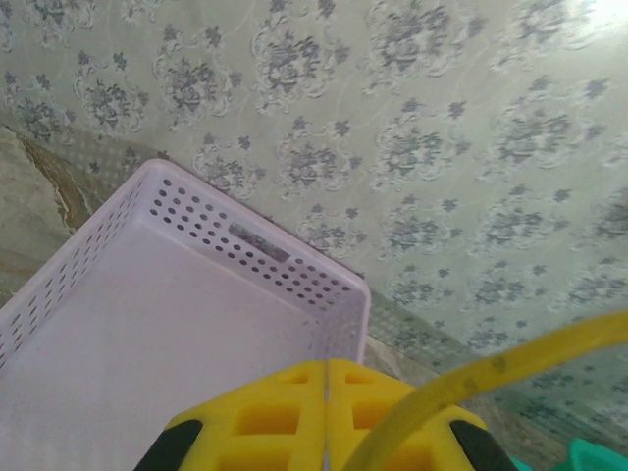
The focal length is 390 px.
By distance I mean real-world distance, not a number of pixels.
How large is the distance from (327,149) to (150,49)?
0.158 m

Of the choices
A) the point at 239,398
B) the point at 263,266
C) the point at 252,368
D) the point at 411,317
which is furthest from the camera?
the point at 411,317

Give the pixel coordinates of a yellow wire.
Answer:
[530,353]

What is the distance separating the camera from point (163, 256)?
14.99 inches

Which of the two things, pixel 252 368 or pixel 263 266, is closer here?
pixel 252 368

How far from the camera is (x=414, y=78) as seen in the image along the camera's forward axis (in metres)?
0.271

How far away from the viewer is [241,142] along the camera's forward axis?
335mm

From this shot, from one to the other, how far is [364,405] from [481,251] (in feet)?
1.074

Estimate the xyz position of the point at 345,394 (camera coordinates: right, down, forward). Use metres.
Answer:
(0.005, 0.030, 0.072)

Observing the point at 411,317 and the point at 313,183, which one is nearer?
the point at 313,183

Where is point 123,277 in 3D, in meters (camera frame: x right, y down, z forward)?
(-0.180, 0.038, 0.352)

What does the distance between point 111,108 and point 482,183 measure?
0.326m

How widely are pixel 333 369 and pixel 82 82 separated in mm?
357

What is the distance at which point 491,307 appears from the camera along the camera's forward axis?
41.1cm

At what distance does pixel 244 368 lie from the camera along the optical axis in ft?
1.206

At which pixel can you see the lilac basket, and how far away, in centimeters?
(196, 220), 38.1 centimeters

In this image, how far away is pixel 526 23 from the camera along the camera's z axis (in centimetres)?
23.6

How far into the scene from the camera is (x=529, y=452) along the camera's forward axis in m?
0.529

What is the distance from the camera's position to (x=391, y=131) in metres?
0.302
